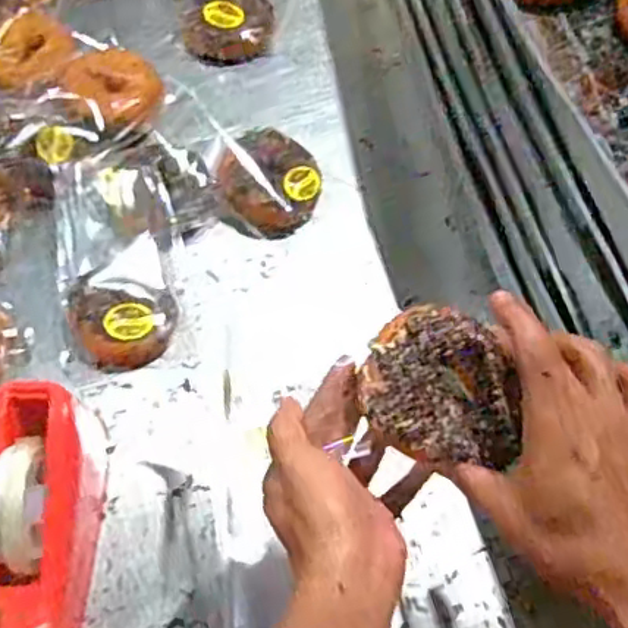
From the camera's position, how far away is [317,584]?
40.2cm

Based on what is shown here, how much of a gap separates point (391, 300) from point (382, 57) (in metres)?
0.307

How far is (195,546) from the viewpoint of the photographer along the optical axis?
2.160ft

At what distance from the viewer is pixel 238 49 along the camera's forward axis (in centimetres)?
85.8

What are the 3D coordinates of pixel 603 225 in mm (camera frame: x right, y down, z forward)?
(193, -59, 551)

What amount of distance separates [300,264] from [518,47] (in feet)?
0.887

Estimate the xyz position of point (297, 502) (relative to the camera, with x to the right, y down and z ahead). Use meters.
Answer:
(-0.009, 0.097, 0.425)

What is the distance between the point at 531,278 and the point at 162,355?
12.65 inches

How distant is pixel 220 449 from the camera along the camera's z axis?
0.691 meters

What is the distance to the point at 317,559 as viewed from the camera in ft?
1.327

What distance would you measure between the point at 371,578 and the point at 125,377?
1.195ft

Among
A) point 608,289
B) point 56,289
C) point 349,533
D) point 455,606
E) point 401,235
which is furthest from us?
point 401,235

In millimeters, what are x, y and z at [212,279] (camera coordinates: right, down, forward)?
(-94, -32, 753)

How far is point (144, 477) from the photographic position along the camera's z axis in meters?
0.678

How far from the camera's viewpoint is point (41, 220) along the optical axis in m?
0.744

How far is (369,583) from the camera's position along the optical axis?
41.2cm

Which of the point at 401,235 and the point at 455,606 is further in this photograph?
the point at 401,235

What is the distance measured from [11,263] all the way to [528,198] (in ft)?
1.479

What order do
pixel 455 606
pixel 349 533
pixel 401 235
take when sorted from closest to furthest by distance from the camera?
pixel 349 533 → pixel 455 606 → pixel 401 235

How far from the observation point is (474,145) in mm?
723

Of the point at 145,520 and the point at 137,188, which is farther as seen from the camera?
the point at 137,188

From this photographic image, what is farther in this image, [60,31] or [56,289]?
[60,31]

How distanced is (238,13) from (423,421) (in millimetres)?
569
